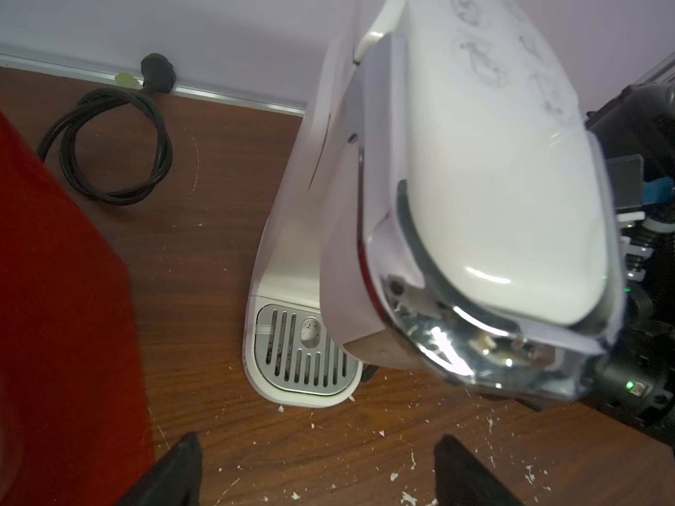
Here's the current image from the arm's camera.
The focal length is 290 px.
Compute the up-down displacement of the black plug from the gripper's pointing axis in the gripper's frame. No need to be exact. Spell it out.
Thirteen centimetres up.
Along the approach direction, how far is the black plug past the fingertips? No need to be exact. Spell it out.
Thirty-four centimetres.
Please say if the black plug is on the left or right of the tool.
Left.
